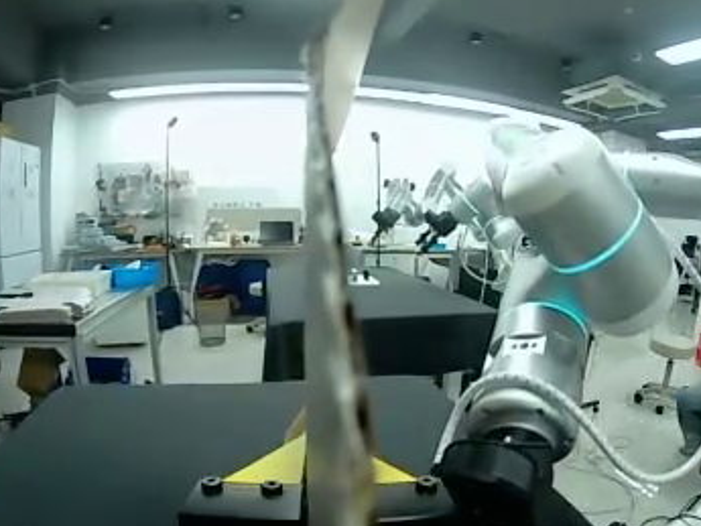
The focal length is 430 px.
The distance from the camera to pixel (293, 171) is 15 feet.
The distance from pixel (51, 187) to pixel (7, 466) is 13 feet.
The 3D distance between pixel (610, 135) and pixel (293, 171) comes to 13 feet.
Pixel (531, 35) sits 13 feet from the camera.
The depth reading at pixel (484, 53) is 15 feet.
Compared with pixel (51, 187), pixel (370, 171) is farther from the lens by 4 feet.
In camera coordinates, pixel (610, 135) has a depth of 15 feet.
